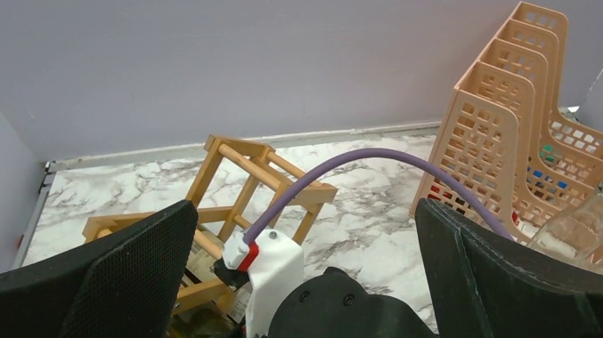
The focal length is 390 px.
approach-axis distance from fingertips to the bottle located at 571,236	12.9 centimeters
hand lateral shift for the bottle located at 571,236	right: 29.1 centimeters
